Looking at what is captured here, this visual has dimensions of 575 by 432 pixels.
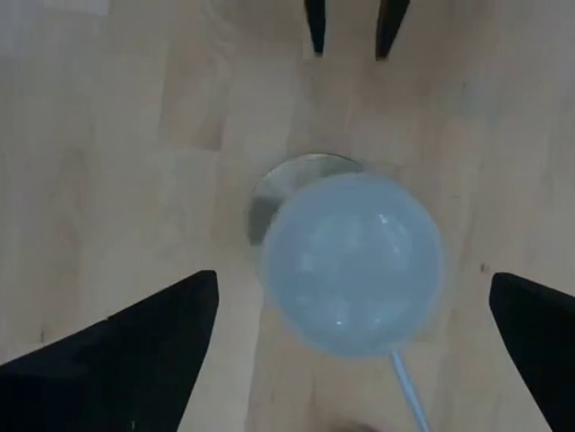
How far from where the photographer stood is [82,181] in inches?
10.72

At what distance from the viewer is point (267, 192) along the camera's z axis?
0.864 ft

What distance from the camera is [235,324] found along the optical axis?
0.27m

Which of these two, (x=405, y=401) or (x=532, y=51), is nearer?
(x=532, y=51)

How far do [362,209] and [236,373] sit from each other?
0.20 metres

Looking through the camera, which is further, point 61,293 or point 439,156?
point 61,293

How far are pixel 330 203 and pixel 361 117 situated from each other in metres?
0.15

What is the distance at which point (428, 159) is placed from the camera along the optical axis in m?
0.25

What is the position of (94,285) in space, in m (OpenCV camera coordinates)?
(-0.134, 0.048, 0.278)

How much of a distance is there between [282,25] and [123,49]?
10.5cm

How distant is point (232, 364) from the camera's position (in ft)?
0.91

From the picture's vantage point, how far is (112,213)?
27.3cm

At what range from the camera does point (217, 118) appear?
0.26m

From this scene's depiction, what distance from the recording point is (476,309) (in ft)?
0.85

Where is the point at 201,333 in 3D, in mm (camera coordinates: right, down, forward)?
(-21, 29, 97)

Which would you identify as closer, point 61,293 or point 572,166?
point 572,166

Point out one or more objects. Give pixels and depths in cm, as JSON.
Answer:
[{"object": "upright lightbulb", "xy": [351, 264], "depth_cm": 12.1}]

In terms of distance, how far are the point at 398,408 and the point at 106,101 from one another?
29.2 cm
